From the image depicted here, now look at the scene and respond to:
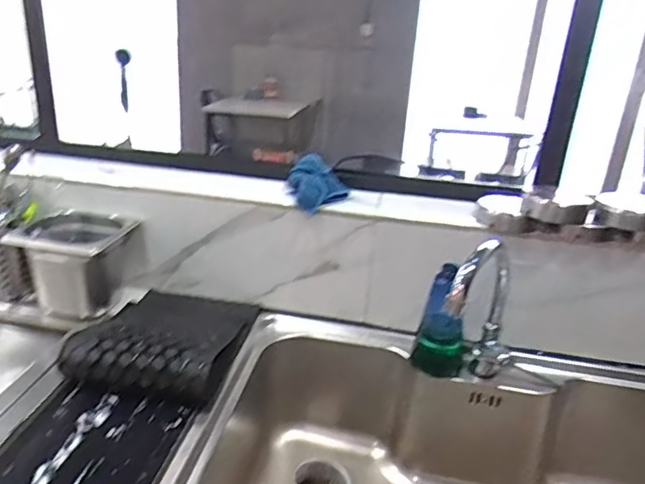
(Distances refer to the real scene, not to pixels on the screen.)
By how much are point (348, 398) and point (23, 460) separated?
533mm

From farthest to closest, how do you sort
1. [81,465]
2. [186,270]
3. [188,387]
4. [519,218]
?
1. [186,270]
2. [519,218]
3. [188,387]
4. [81,465]

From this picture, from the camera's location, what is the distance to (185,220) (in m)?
0.991

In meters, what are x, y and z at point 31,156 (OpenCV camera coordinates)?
(-0.558, -0.165, 1.016)

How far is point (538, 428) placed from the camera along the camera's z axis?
93.9 cm

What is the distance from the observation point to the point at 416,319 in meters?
0.941

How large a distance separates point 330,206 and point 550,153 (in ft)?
1.186

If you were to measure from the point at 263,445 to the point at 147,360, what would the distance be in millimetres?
359

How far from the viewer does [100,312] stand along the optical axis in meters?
0.932

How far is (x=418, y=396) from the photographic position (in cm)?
94.5

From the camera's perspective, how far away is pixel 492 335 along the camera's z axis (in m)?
0.885

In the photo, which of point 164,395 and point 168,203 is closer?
point 164,395

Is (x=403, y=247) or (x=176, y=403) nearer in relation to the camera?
(x=176, y=403)

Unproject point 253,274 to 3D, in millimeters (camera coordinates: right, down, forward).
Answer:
(-124, 59, 977)

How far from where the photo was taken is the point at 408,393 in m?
0.952

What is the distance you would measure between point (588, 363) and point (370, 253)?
408 millimetres

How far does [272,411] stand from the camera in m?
1.006

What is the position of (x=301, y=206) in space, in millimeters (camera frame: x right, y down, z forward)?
(-36, -60, 908)

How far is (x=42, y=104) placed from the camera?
112.8 centimetres

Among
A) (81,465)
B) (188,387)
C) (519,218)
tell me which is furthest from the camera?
(519,218)

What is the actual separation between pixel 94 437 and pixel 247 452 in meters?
0.375

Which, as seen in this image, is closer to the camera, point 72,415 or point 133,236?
point 72,415

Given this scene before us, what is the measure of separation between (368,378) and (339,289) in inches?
6.50
